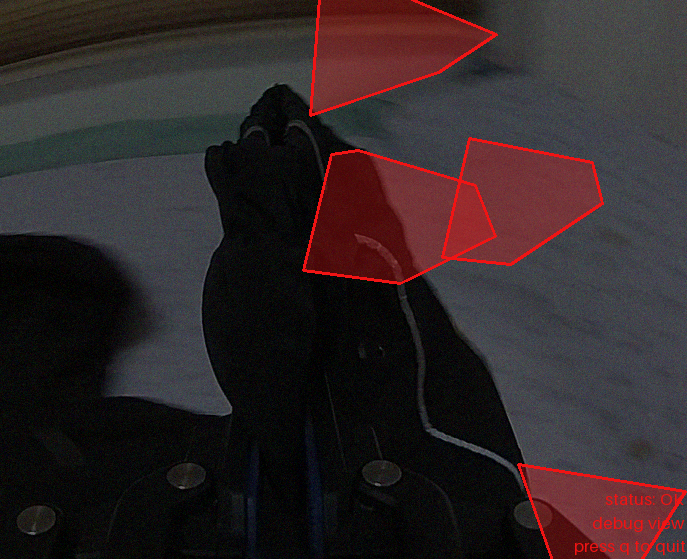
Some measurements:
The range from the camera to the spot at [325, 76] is 79.5 centimeters.
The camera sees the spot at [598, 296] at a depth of 44.1 centimeters.
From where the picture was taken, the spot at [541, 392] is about 40.5 centimeters away.
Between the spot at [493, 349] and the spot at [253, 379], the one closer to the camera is the spot at [253, 379].
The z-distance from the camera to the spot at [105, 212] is 75.7 centimeters.
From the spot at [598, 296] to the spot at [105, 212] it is 74.1 centimeters.
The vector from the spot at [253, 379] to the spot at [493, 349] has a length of 39.4 centimeters.
